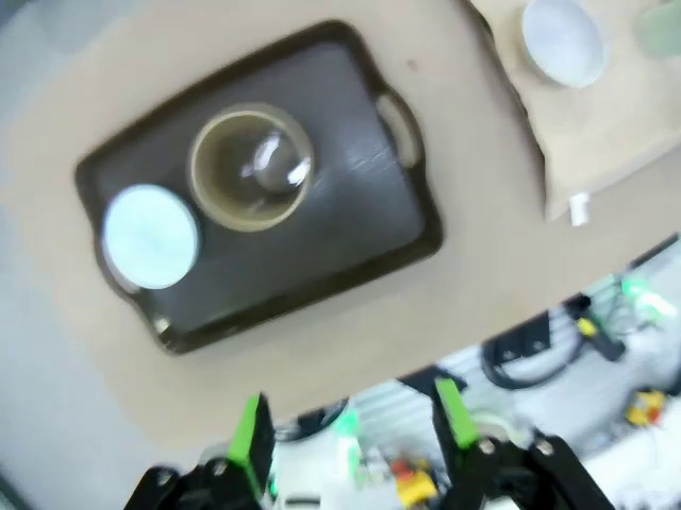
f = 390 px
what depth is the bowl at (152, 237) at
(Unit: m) 0.423m
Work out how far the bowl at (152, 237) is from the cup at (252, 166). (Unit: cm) 14.7cm
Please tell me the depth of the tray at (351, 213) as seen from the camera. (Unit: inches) 17.2in
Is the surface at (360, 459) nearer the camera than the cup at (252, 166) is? no
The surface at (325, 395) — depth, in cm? 51.3cm
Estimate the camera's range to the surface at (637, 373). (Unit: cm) 68.5cm
